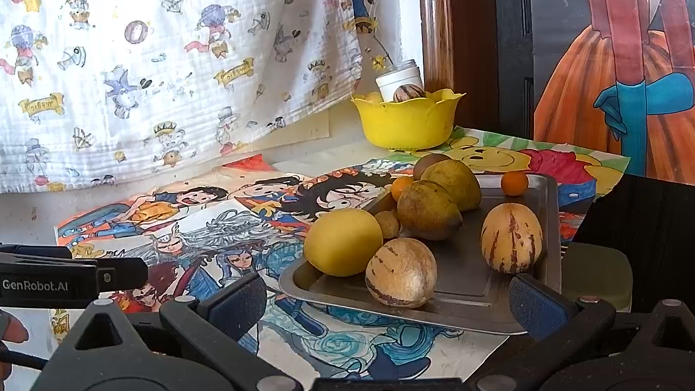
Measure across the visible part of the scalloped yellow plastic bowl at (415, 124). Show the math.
Real size ≈ 16.7 cm
Edges: (362, 124), (454, 117)
Size in the image = √((454 − 362)² + (124 − 117)²) = 92 px
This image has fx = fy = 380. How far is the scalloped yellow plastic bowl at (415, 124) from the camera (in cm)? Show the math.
Distance = focal length × real size ÷ size in the image = 380 × 16.7 ÷ 92 = 69.0 cm
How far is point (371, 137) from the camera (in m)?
0.69
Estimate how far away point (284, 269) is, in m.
0.29
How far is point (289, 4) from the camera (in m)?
0.60
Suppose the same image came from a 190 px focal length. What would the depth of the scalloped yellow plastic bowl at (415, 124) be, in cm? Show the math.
Distance = focal length × real size ÷ size in the image = 190 × 16.7 ÷ 92 = 34.5 cm
